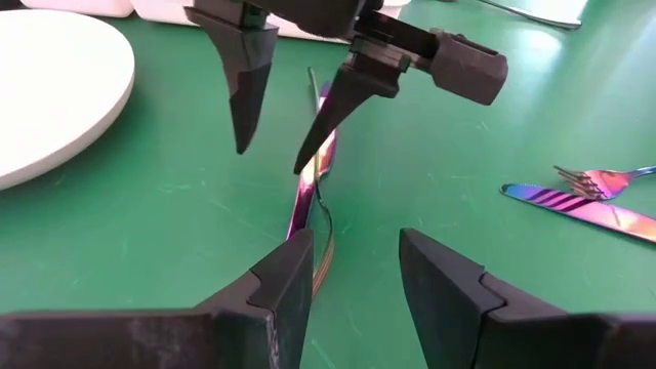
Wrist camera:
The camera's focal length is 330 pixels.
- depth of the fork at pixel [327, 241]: 19.8 cm.
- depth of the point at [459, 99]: 28.3 cm.
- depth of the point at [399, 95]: 28.2 cm.
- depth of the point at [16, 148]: 22.1 cm.
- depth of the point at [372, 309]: 17.5 cm.
